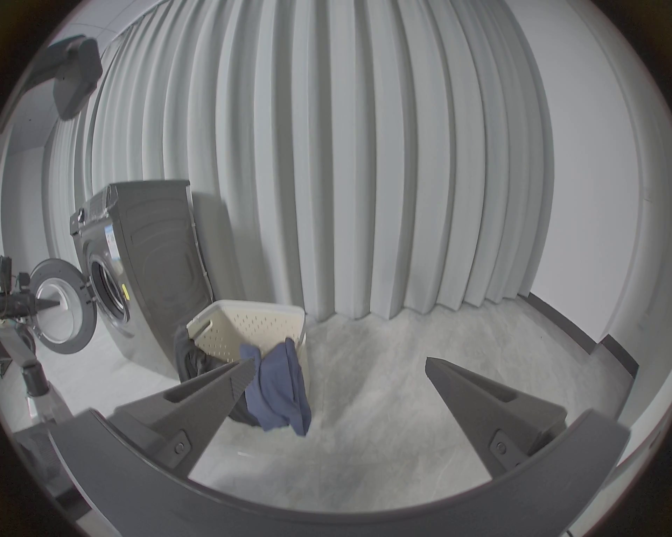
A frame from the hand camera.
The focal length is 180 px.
(1) What's the camera's distance to the spot at pixel 267,242, in cm? Answer in JSON.
Solution: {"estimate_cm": 94.2}
(2) Need depth of the spot at pixel 337,123 from the camera. Report lengths in cm. Answer in JSON.
Solution: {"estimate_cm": 72.1}
(3) What distance is the spot at pixel 289,118 from the camera at, in cm? Answer in JSON.
Solution: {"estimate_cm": 70.5}
(4) Which lies at a shorter distance from the camera: the spot at pixel 438,282 or the spot at pixel 386,127? Answer in JSON.
Solution: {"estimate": "spot at pixel 386,127"}
(5) What's the distance from my viewpoint to the spot at pixel 286,272, in cm? Answer in JSON.
Solution: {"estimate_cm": 93.7}
(6) how far is it the spot at pixel 438,282 to the spot at pixel 263,214
Report lengths in cm. Answer in JSON.
Solution: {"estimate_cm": 106.9}
